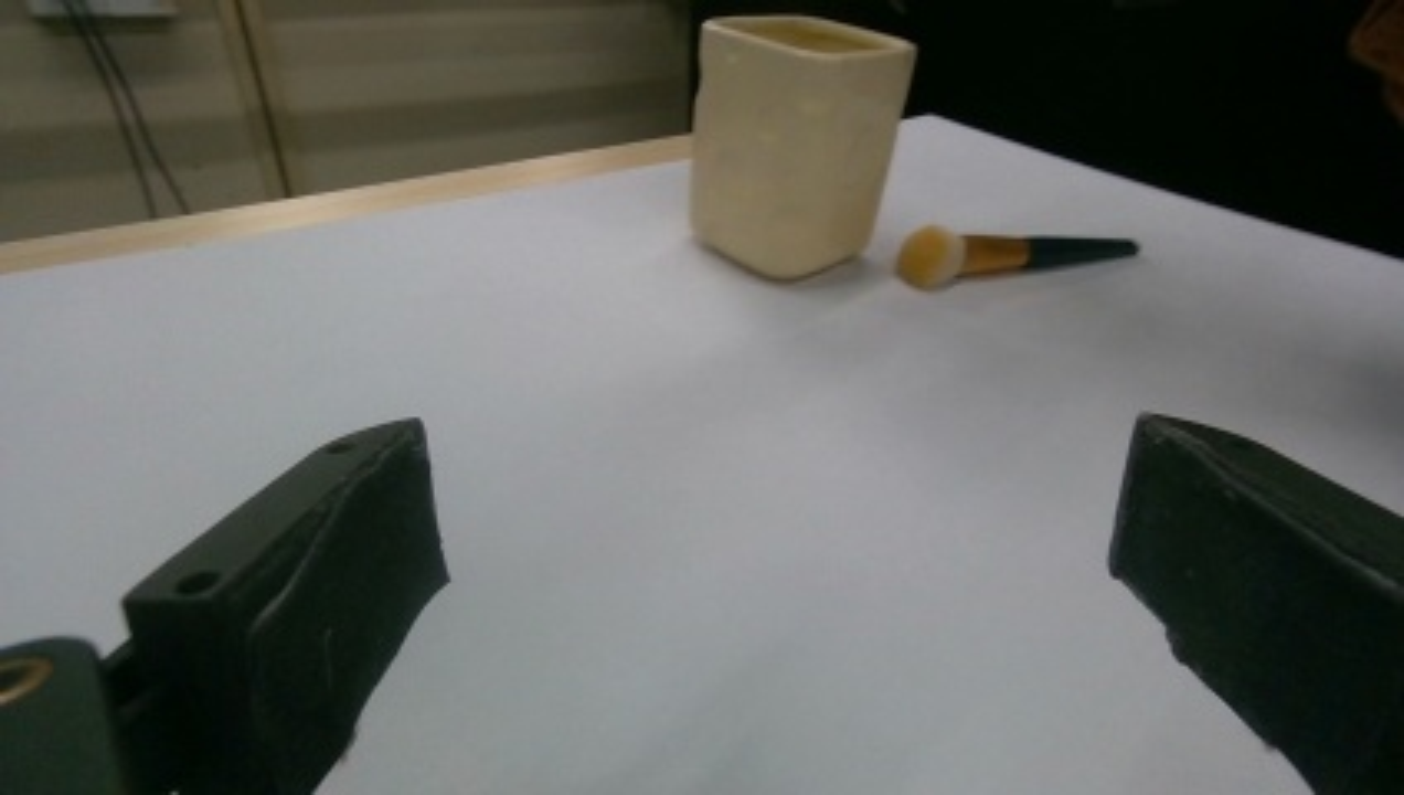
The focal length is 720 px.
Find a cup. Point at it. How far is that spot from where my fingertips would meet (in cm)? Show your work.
Where the fingertips would meet: pixel (768, 439), depth ≈ 11.2 cm
Cup: pixel (799, 140), depth ≈ 31.5 cm
Ahead = object depth − fingertip depth = 31.5 − 11.2 = 20.3 cm
Right of the fingertips ≈ 3.3 cm
Down from the fingertips ≈ -11.9 cm
Distance = √(ahead² + right² + down²) = √(20.3² + 3.3² + (-11.9)²) = 23.8 cm
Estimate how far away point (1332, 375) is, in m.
0.34
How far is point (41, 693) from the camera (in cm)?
5.2
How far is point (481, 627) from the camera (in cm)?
18.9
